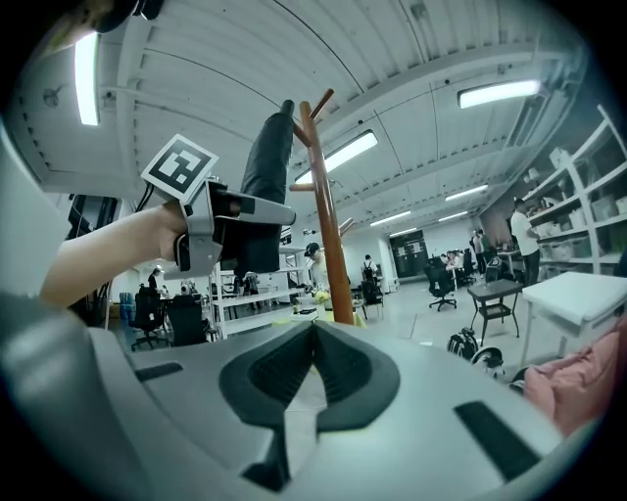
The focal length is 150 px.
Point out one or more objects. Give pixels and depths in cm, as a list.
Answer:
- pole (328, 225): 24.4 cm

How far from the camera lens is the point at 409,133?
1482 mm

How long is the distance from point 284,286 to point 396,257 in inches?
169.33

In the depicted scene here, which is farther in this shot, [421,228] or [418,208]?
[421,228]

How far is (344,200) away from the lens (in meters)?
3.246

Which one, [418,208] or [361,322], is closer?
[361,322]

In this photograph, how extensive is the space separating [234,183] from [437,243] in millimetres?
5970

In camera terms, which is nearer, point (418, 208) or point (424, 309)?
point (424, 309)

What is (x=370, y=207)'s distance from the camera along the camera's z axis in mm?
3744

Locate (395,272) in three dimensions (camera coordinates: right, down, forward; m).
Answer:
(3.053, 0.903, 5.086)

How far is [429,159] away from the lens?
1.949 m

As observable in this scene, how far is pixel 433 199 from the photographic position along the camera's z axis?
3320 millimetres

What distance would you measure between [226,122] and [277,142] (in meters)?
1.766

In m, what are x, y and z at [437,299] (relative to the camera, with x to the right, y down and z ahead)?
(3.078, 1.284, 2.936)

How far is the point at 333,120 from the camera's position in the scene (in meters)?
1.229

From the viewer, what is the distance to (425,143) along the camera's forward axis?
162.1 cm

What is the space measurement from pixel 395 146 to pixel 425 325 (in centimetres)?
291.7

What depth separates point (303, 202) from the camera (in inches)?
123.08
